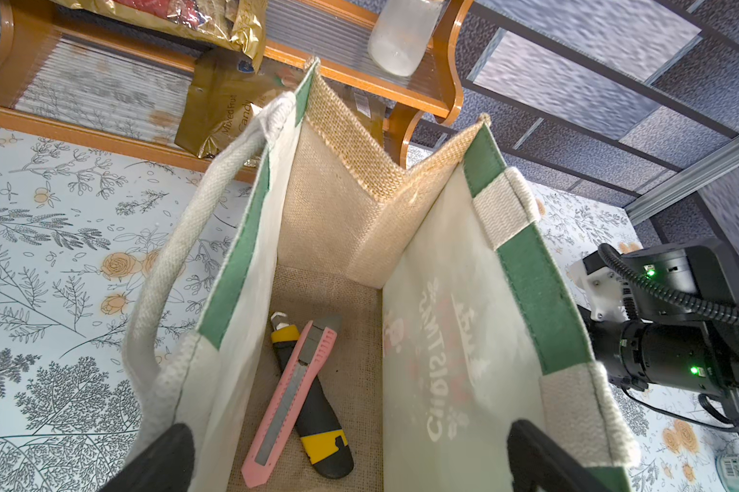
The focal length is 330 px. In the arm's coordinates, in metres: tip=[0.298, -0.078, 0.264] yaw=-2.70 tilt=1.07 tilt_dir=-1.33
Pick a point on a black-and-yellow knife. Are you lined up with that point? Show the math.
Black-and-yellow knife: at (324, 439)
Spot straight below the gripper: (256, 459)
Error right in the image ≈ 0.057 m
Error up in the image ≈ 0.016 m
Image right, in the arm's axes = (cos(yaw), sin(yaw)) = (cos(-2.70), sin(-2.70)) = (-0.904, -0.427)
Image up, in the arm's axes = (-sin(yaw), cos(yaw)) = (0.427, -0.904)
Move = error right * image right + error up * image up = 0.057 * (-0.904, -0.427) + 0.016 * (0.427, -0.904) = (-0.045, -0.039) m
New position = tip + move = (0.298, -0.078) + (-0.045, -0.039) = (0.253, -0.117) m
Distance to move = sqrt((-0.045)^2 + (-0.039)^2) = 0.060 m
Lined up (within 0.02 m)? 0.060 >= 0.02, so no
